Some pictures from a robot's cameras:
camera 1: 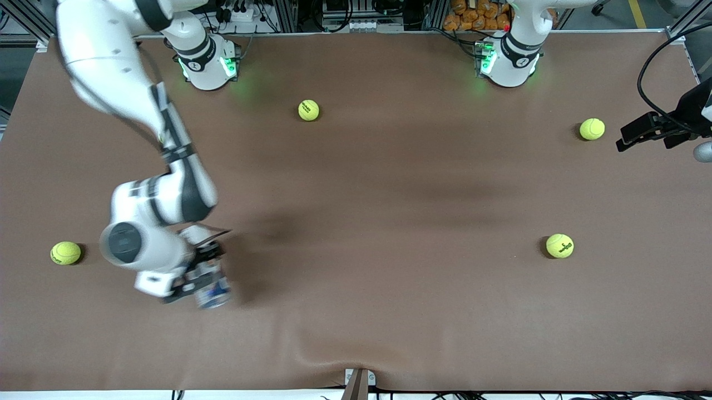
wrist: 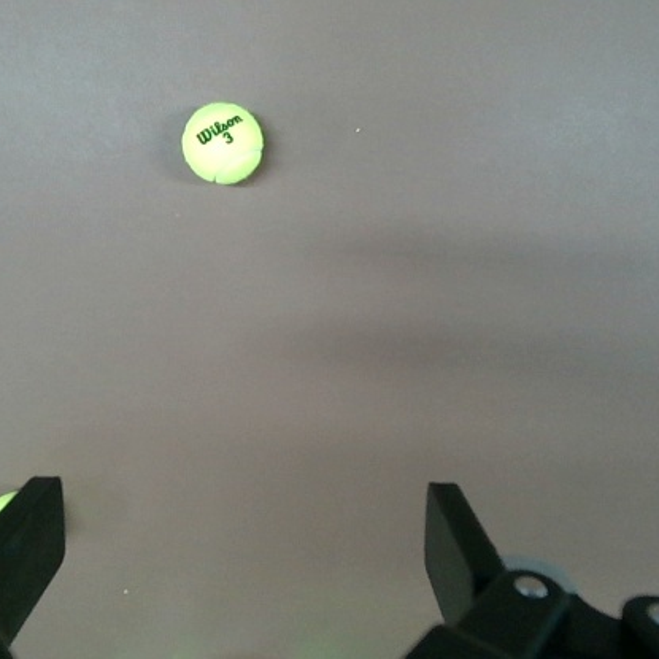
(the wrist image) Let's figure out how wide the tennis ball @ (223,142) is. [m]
0.069
